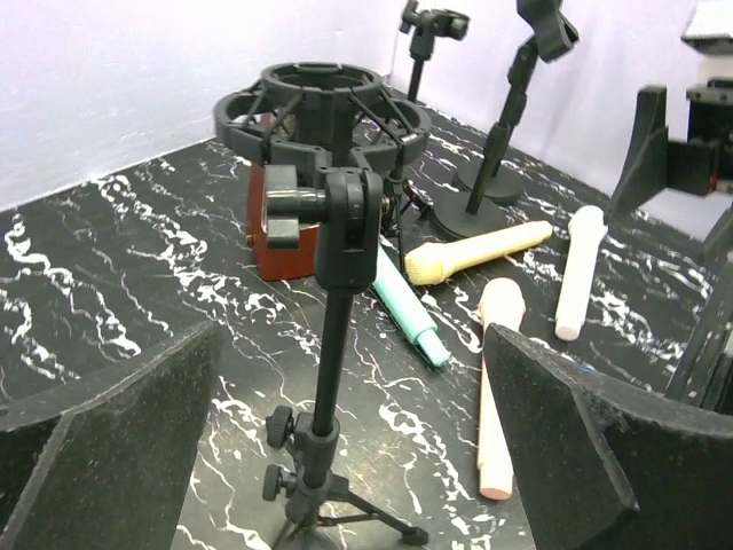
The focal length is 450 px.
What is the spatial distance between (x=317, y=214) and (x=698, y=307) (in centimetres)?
63.9

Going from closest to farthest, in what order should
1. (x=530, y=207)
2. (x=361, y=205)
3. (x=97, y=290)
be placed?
(x=361, y=205), (x=97, y=290), (x=530, y=207)

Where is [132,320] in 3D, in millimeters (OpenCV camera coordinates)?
(-234, 43, 462)

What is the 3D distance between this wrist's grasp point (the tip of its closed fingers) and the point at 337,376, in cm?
5.2

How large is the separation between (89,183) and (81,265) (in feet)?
0.526

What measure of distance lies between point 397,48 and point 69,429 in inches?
39.89

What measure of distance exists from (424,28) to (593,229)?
0.360m

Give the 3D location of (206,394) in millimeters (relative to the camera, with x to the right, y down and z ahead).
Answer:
(-46, 35, 136)

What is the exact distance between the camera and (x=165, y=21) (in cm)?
57.7

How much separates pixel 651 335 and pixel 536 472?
52.2cm

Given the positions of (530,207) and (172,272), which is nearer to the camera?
(172,272)

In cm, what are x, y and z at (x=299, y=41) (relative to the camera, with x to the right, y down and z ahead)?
(-9.9, -40.1, 75.5)

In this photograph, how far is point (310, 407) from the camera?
1.373 feet

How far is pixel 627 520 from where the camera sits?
0.074m

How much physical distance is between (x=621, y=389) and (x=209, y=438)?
0.367m

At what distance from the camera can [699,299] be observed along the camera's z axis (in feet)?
1.923

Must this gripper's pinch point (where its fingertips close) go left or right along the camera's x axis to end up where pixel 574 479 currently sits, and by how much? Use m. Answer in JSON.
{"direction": "right", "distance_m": 0.046}

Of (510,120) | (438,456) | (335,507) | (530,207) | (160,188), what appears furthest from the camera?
(530,207)

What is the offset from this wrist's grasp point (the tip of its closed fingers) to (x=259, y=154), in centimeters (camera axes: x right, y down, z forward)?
(-3.5, -6.4, 1.7)

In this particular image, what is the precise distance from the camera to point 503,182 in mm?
700

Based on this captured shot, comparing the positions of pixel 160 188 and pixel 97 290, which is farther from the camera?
pixel 160 188

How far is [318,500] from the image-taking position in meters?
0.273

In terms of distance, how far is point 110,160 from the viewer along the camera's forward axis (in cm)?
62.2

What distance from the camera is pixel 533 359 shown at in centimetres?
11.2

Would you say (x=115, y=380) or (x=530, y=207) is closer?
(x=115, y=380)

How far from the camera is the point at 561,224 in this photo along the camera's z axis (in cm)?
66.8

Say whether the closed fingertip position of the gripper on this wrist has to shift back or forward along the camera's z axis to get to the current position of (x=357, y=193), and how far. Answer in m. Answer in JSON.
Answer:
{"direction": "back", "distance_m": 0.022}
